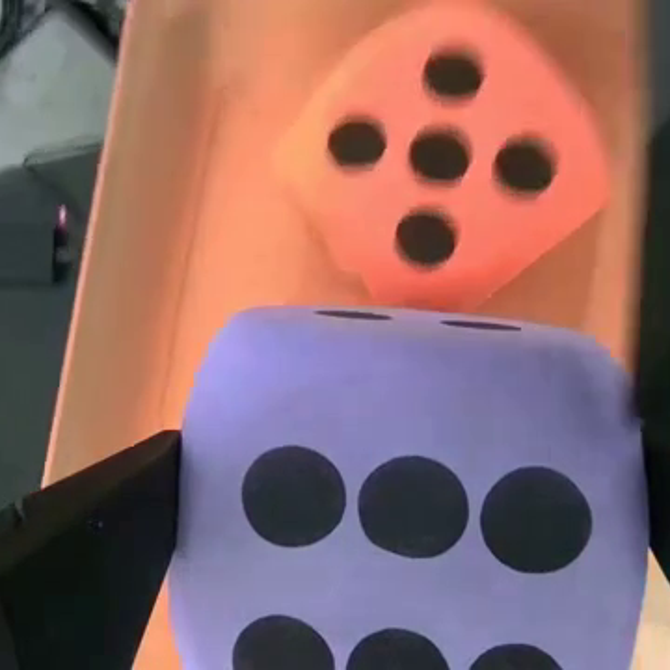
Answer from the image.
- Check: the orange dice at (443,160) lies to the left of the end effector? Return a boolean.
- false
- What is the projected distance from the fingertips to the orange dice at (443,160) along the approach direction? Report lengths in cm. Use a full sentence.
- The forward distance from the fingertips along the gripper's axis to the orange dice at (443,160) is 7.2 centimeters.
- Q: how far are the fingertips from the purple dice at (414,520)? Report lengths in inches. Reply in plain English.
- Straight-line range from the fingertips to the purple dice at (414,520): 1.0 inches.
